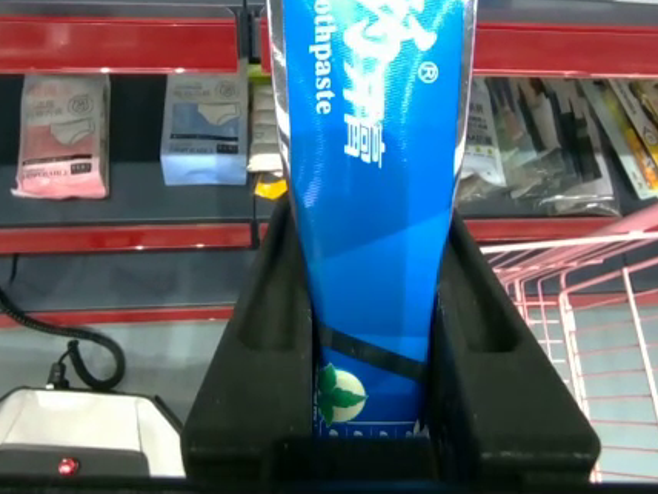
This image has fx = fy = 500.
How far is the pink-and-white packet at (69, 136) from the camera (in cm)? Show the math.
True size ≈ 11.9 cm
Endpoints: (20, 135), (106, 137)
Size in pixels = √((106 − 20)² + (137 − 135)²) = 86 px
Depth = focal length × true size / size in pixels = 500 × 11.9 / 86 = 69.2 cm
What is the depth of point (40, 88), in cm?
71.9
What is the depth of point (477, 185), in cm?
69.3
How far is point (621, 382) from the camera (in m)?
1.20
